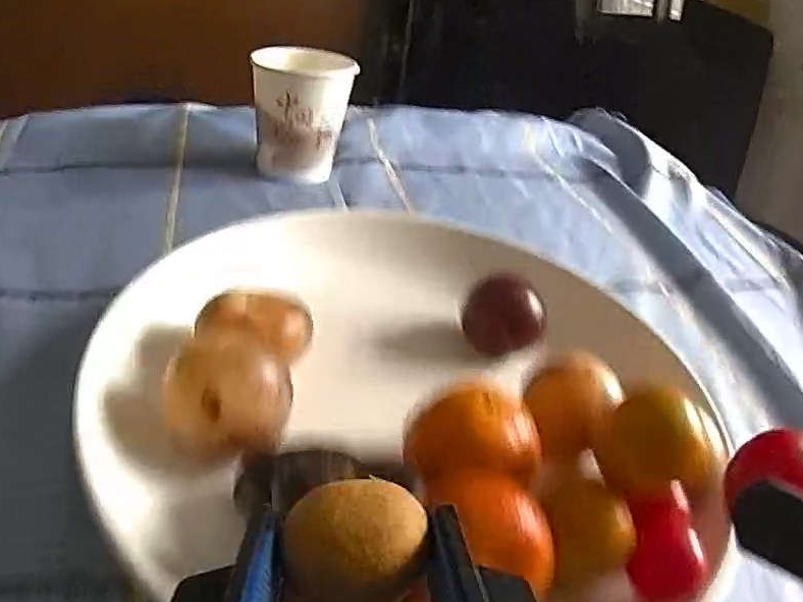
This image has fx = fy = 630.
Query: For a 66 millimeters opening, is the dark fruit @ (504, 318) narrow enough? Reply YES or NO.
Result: YES
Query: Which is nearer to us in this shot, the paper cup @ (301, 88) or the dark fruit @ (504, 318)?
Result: I'd say the dark fruit.
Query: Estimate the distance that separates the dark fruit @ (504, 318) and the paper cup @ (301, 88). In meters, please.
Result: It's about 0.214 meters.
